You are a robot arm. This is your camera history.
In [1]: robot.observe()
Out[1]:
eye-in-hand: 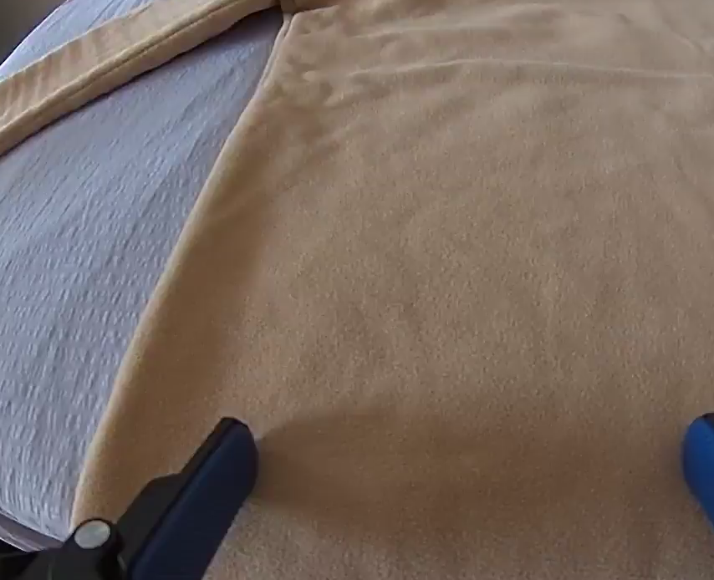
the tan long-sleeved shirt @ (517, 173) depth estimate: 152 millimeters.
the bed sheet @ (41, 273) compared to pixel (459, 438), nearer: Pixel (459, 438).
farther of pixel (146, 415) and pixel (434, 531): Pixel (146, 415).
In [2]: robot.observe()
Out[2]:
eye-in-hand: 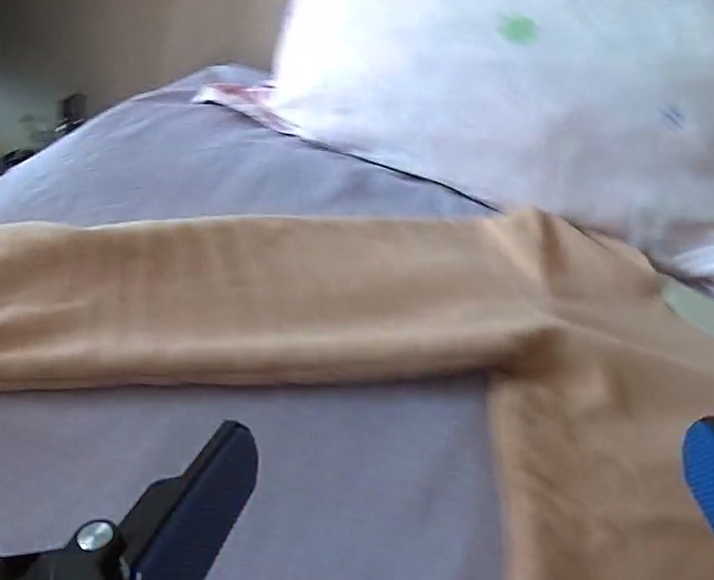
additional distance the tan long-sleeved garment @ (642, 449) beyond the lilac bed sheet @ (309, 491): 43 millimeters.
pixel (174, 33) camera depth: 575 millimeters.
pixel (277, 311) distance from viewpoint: 240 millimeters.
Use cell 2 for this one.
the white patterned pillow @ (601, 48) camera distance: 306 millimeters.
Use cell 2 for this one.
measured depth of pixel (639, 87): 310 millimeters.
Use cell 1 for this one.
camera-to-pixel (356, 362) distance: 124 millimeters.
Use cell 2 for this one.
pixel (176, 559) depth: 77 millimeters.
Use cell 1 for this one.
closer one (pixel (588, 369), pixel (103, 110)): Pixel (588, 369).
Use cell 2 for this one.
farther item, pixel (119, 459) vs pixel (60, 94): Pixel (60, 94).
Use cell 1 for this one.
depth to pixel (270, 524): 105 millimeters.
